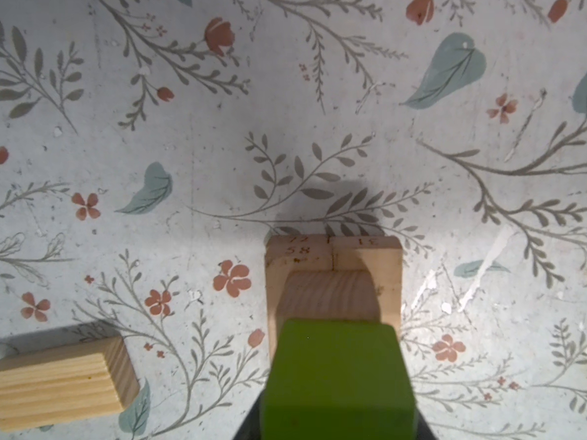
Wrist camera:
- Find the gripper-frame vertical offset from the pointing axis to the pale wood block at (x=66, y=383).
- 3.9 centimetres down
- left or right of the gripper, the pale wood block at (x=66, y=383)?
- Left
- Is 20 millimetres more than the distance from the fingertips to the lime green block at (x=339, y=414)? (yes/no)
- No
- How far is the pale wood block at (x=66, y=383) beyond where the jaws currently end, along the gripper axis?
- 4.1 centimetres
